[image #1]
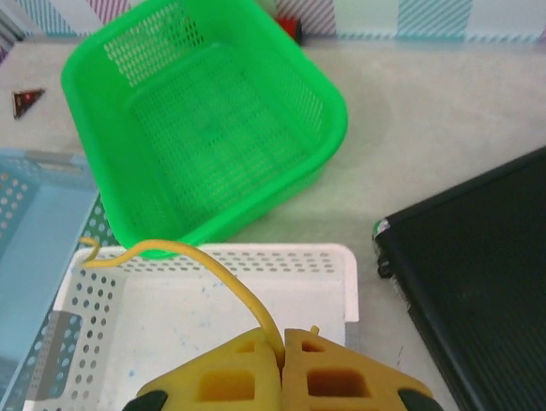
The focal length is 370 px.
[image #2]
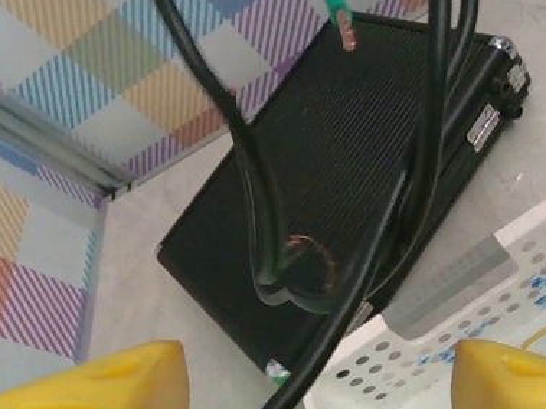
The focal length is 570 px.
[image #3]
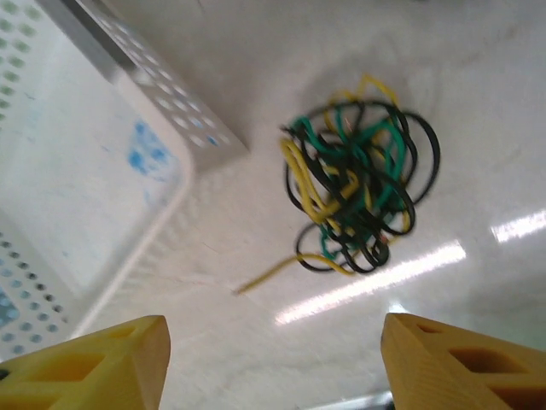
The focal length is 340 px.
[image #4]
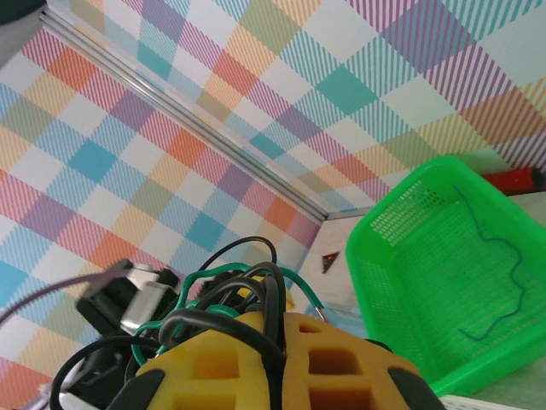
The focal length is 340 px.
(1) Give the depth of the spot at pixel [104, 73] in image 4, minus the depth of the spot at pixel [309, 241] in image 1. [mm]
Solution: 484
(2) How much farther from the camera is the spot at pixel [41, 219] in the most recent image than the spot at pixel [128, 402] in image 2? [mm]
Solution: 732
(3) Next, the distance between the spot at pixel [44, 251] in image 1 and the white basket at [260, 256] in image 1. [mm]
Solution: 335
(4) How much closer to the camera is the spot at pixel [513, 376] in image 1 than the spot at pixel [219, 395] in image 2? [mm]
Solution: 227
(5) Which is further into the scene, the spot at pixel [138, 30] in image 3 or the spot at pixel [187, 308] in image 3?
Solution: spot at pixel [187, 308] in image 3
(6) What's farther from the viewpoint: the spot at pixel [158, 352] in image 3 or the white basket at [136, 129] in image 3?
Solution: white basket at [136, 129] in image 3
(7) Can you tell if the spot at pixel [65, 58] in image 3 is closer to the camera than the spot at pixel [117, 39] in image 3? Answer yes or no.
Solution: No.
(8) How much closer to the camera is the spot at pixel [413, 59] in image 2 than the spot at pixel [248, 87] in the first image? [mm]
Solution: 91
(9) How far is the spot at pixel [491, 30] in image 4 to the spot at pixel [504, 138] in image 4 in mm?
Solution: 186
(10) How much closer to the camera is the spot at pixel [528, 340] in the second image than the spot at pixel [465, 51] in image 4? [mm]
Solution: 87
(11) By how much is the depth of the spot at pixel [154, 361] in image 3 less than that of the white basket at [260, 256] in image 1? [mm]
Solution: 270
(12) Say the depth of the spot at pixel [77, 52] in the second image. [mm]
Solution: 661
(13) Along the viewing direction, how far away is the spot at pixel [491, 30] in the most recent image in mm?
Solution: 394
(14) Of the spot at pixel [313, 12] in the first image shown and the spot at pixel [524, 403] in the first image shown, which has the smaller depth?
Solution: spot at pixel [524, 403] in the first image shown
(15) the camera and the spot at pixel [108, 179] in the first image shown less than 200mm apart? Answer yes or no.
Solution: No.
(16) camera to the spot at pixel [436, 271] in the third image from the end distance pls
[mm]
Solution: 416
